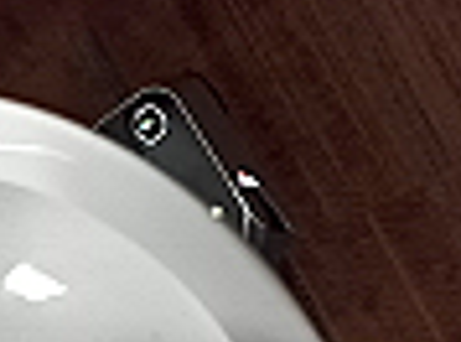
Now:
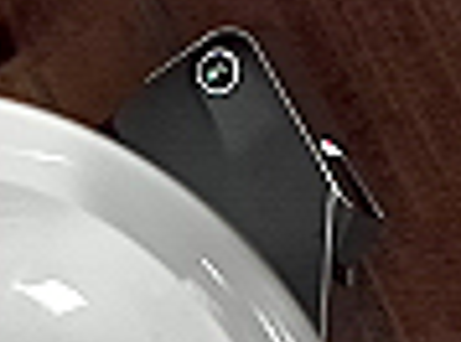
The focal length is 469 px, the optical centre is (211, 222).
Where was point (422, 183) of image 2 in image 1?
[330, 194]
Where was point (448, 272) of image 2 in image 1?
[357, 264]
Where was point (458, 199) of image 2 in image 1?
[360, 205]
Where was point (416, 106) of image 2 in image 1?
[321, 130]
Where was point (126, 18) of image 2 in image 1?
[69, 60]
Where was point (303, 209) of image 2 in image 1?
hidden
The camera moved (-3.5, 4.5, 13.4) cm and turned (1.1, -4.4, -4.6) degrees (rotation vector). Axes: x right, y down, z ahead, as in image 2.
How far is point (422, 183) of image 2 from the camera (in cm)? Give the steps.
Same point in image 1: (330, 194)
Lens distortion: small
With the camera's turn undone = (330, 194) rotated by (-1.1, 4.4, 4.6) degrees = (371, 214)
Disparity in x = 371 - 422 = -51 px
Pixels from centre = 371 - 211 = 160 px
Depth = (focal length * move right - pixels from centre * move ahead) / disparity = (469 * (-3.5) - 160 * 13.4) / (-51) = (-1641.5 - 2144) / (-51) = -3785.5 / (-51) = 74.2 cm
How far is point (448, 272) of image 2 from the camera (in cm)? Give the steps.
Same point in image 1: (357, 264)
Lens distortion: small
With the camera's turn undone = (357, 264) rotated by (-1.1, 4.4, 4.6) degrees = (394, 288)
Disparity in x = 394 - 448 = -54 px
Pixels from centre = 394 - 211 = 183 px
Depth = (focal length * move right - pixels from centre * move ahead) / disparity = (469 * (-3.5) - 183 * 13.4) / (-54) = (-1641.5 - 2452.2) / (-54) = -4093.7 / (-54) = 75.8 cm
